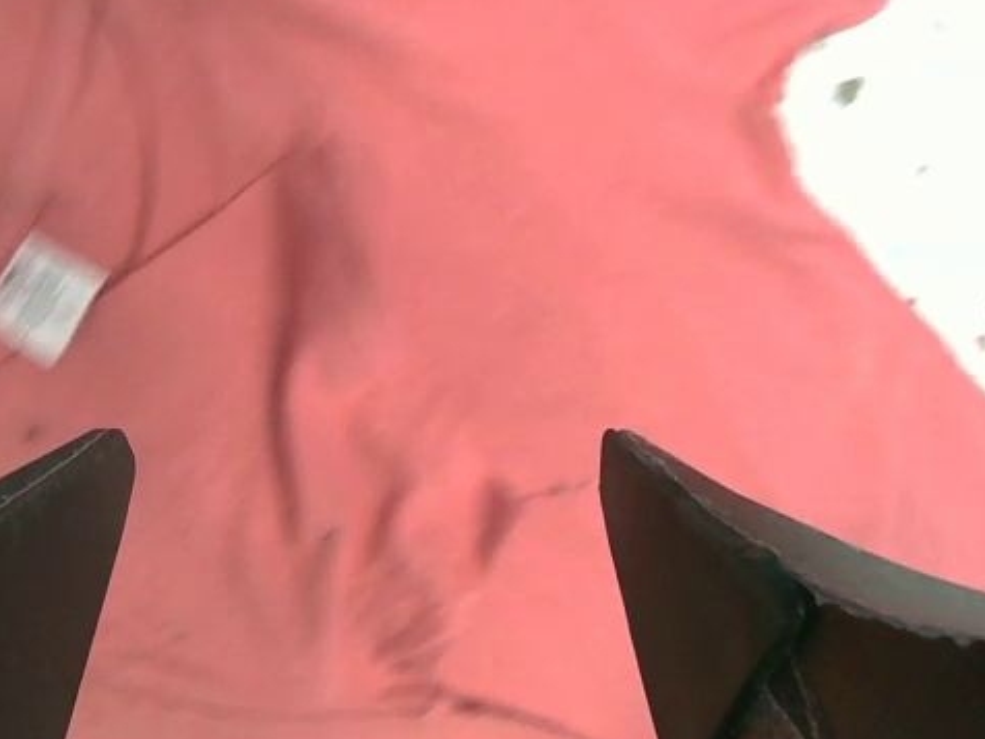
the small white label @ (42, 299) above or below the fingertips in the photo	above
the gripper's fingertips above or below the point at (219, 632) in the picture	above
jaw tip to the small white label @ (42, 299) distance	13 centimetres
